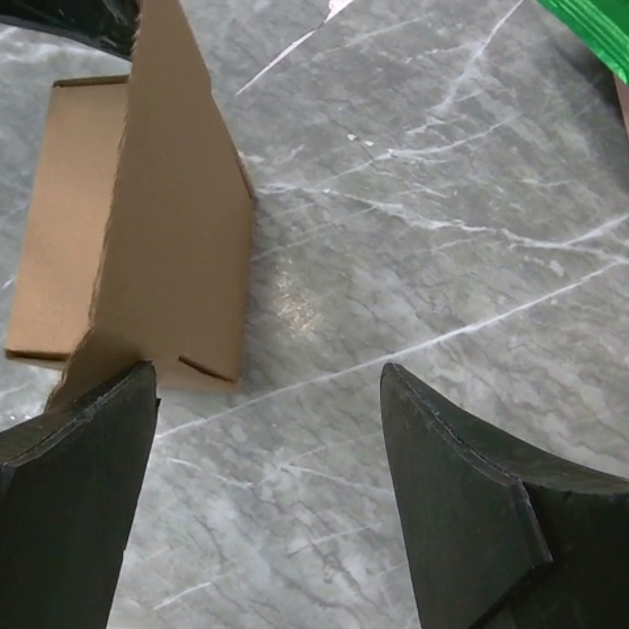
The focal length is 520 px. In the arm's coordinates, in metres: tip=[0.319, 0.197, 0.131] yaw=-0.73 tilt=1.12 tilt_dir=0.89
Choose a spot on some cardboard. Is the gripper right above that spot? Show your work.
Cardboard: at (134, 269)
Where the gripper would land: (298, 404)
Gap right in the image ≈ -0.035 m
Gap up in the image ≈ 0.027 m
Image right, in the arm's axes = (cos(yaw), sin(yaw)) = (cos(-0.73), sin(-0.73)) = (0.745, -0.667)
Image up, in the arm's axes = (-sin(yaw), cos(yaw)) = (0.667, 0.745)
Move = gap right × image right + gap up × image up = -0.035 × (0.745, -0.667) + 0.027 × (0.667, 0.745) = (-0.008, 0.043) m
Goal = tip + move = (0.319, 0.197) + (-0.008, 0.043) = (0.311, 0.240) m
Length of the move = √((-0.008)² + 0.043²) = 0.044 m
Lined up (within 0.02 m)? 0.044 ≥ 0.02, so no
